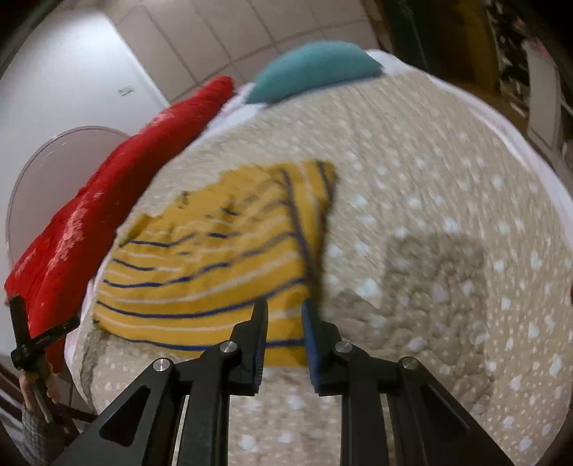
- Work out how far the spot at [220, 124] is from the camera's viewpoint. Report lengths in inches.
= 28.1
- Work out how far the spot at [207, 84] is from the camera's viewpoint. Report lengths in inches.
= 35.6
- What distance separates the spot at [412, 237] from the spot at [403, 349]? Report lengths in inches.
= 3.6
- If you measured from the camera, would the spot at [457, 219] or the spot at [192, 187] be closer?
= spot at [457, 219]
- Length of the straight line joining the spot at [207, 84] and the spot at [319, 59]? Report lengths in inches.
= 30.4
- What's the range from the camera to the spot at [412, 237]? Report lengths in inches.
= 6.5
